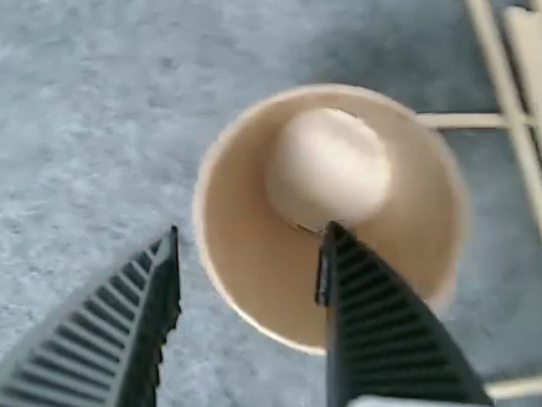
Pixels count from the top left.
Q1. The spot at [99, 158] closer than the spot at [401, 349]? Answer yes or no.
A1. no

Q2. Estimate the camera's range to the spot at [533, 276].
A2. approximately 24.6 cm

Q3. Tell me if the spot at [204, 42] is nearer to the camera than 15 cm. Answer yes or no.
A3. no

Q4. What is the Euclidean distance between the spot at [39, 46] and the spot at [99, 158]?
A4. approximately 5.2 cm

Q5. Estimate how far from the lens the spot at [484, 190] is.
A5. approximately 23.7 cm

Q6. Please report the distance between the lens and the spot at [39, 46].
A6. approximately 22.4 cm

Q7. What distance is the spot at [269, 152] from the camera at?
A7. approximately 22.4 cm

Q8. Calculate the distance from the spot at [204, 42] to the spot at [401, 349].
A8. approximately 16.5 cm

